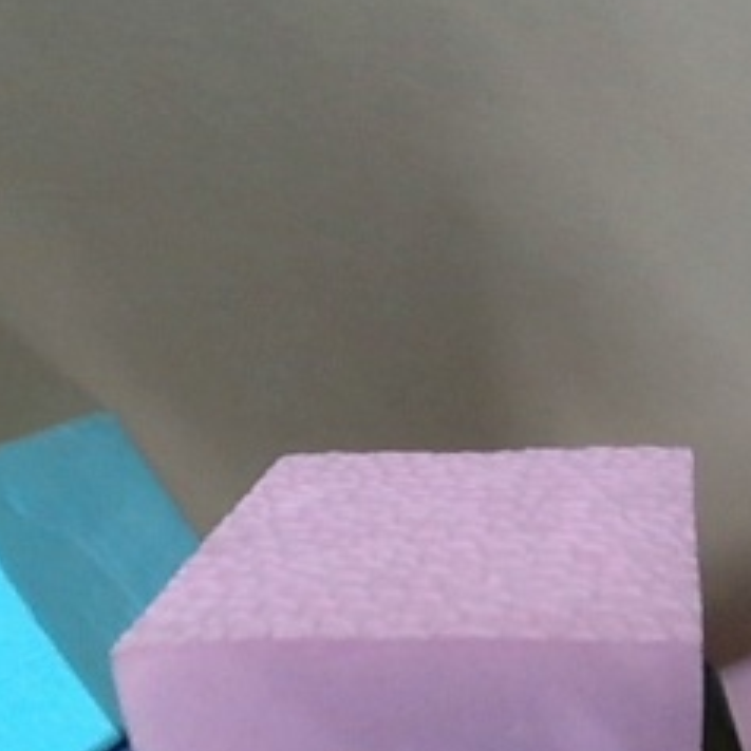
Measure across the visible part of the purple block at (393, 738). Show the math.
Physical size ≈ 5.6 cm
Opposite edges: (131, 738), (698, 738)
Size in pixels = 698 − 131 = 567 px
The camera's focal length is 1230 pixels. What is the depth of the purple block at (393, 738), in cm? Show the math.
Distance = focal length × physical size ÷ size in pixels = 1230 × 5.6 ÷ 567 = 12.1 cm
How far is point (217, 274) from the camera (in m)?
0.277
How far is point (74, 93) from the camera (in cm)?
28.0
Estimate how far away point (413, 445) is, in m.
0.271
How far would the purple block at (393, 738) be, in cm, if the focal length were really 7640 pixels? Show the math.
Distance = focal length × physical size ÷ size in pixels = 7640 × 5.6 ÷ 567 = 75.5 cm
